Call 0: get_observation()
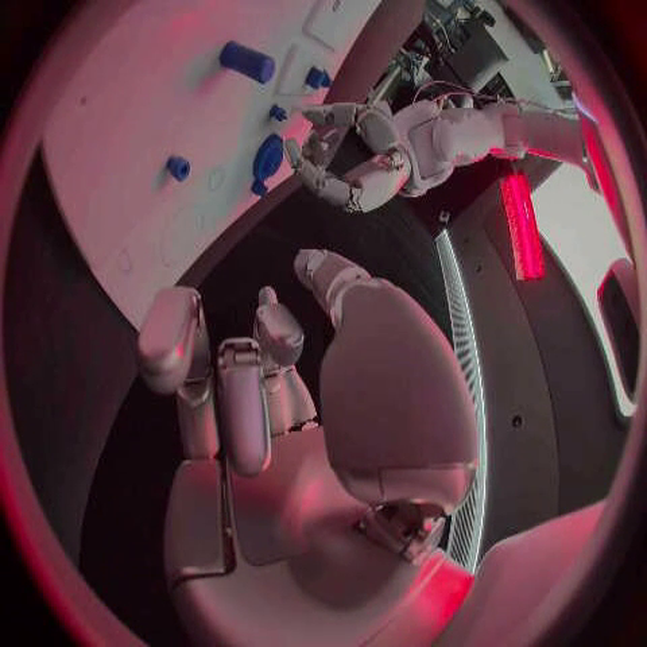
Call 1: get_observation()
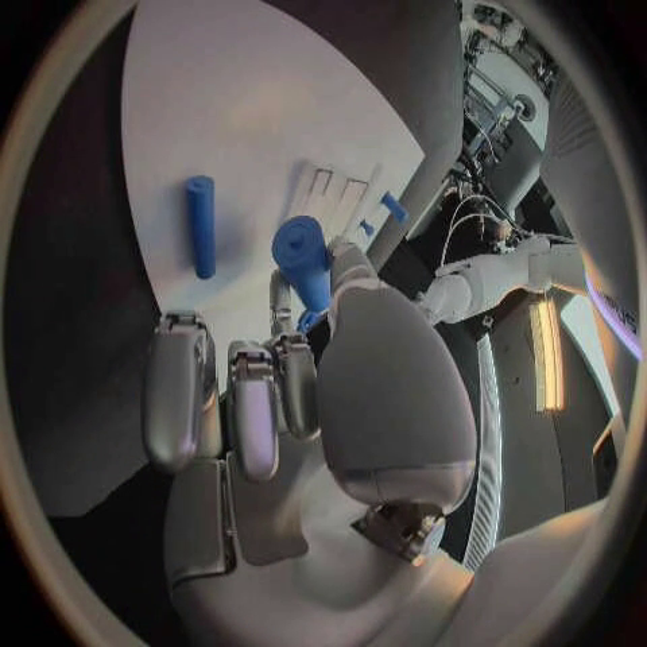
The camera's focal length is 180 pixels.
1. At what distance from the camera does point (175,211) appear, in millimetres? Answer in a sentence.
It's 73 mm away.
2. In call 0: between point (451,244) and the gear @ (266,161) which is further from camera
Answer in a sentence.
I'd go with point (451,244).
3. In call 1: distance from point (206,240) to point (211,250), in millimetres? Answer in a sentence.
My estimate is 7 mm.
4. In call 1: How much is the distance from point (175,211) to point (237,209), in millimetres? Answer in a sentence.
I'd say 42 mm.
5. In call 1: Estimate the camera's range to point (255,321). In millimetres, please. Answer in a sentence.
The depth is 235 mm.
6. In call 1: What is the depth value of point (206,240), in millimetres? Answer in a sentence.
It's roughly 83 mm from the lens.
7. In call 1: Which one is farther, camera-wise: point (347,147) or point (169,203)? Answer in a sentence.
Point (347,147) is the more distant one.
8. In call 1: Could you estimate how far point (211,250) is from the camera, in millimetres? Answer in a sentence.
Point (211,250) sits about 90 mm away.
